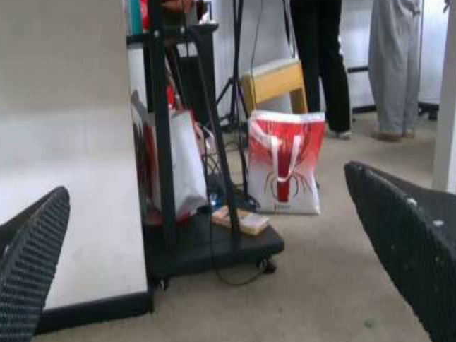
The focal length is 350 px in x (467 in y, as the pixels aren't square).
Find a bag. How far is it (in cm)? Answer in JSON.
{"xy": [286, 142], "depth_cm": 133.9}
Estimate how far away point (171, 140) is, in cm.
108.3
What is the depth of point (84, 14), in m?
0.794
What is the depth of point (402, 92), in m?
2.155
